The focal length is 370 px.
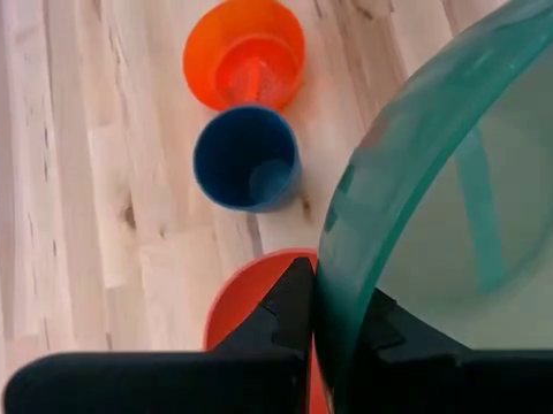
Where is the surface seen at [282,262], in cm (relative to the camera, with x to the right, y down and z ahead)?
(0.5, 4.4, 29.4)

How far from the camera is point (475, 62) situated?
0.218ft

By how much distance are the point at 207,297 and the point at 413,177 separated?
331mm

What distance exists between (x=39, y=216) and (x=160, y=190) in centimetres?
15.1

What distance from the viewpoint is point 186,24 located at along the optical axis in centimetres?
41.9

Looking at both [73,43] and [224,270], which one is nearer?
[224,270]

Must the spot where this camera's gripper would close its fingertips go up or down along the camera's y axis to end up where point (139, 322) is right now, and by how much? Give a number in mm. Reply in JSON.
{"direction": "down", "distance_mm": 98}

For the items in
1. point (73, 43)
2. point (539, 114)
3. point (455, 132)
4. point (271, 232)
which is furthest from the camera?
point (73, 43)

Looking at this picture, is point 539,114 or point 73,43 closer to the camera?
point 539,114

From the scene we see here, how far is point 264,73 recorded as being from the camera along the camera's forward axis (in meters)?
0.39

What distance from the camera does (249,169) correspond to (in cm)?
36.7

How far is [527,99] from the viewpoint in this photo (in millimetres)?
117

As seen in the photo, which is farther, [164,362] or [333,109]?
[333,109]

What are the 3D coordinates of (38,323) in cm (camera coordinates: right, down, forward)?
(-25.8, 12.7, 40.4)

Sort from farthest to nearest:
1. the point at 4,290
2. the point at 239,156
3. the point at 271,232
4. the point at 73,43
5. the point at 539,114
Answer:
the point at 73,43, the point at 4,290, the point at 271,232, the point at 239,156, the point at 539,114

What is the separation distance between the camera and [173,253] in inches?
15.06

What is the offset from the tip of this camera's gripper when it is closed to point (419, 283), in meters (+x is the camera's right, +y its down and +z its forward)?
(0.039, 0.007, 0.024)

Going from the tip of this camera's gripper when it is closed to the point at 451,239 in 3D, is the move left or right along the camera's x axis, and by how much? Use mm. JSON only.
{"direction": "right", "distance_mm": 50}

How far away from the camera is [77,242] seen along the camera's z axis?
16.07 inches

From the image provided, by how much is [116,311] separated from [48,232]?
12.3 cm

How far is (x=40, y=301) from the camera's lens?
1.336 feet

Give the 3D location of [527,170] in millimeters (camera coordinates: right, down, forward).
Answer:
(88, -13, 128)

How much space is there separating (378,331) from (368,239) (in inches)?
0.66

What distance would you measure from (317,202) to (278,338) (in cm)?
30.3

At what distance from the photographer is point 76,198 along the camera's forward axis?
0.42m

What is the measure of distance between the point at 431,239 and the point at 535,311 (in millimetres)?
54

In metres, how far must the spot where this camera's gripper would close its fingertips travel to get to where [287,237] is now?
0.25
